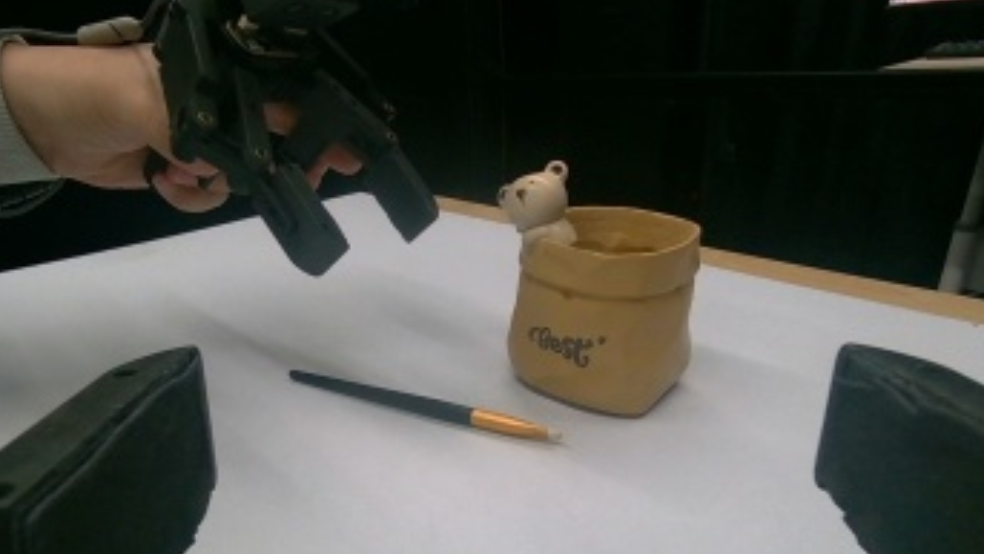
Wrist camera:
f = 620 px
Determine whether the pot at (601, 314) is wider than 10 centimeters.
Nope
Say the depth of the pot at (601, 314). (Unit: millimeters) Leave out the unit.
259
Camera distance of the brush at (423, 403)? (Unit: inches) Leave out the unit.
11
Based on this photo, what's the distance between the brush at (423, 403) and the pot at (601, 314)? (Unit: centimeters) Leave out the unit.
9
